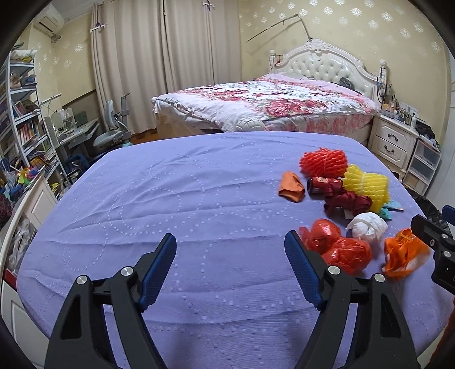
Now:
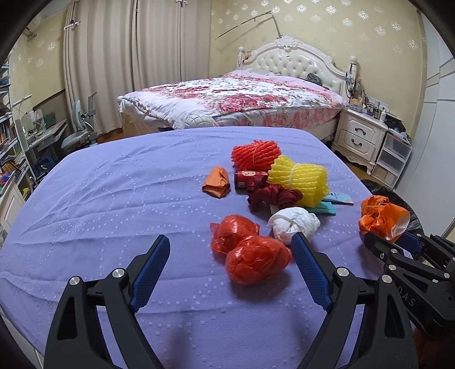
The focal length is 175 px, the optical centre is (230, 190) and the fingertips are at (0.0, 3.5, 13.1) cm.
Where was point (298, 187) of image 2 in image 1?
[369, 194]
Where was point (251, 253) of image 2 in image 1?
[349, 253]
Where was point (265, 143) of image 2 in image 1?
[334, 151]
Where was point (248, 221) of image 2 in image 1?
[334, 224]
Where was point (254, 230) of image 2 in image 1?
[339, 233]
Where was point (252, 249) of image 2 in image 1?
[349, 249]
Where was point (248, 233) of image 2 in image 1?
[339, 236]
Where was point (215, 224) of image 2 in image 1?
[303, 227]
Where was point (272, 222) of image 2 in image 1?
[352, 226]
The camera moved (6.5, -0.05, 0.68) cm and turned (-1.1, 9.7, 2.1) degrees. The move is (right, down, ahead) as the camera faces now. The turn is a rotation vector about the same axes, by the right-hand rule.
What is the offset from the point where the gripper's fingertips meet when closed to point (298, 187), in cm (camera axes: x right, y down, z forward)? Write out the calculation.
In image 1: (369, 194)
Lens distortion: too large to triangulate
Depth ~ 18.8 cm
Right of the camera ~ 7.8 cm
Down from the camera ~ -0.4 cm
From the fingertips = (right, down, depth) - fingertips = (7.8, -0.4, 18.8) - (0.0, 3.5, 13.1) = (7.8, -3.9, 5.7) cm
Between the fingers? no
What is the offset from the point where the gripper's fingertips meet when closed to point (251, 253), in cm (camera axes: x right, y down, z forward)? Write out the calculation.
In image 1: (349, 253)
Lens distortion: too large to triangulate
Depth ~ 12.3 cm
Right of the camera ~ 1.6 cm
Down from the camera ~ 4.7 cm
From the fingertips = (right, down, depth) - fingertips = (1.6, 4.7, 12.3) - (0.0, 3.5, 13.1) = (1.6, 1.2, -0.8) cm
Between the fingers? yes
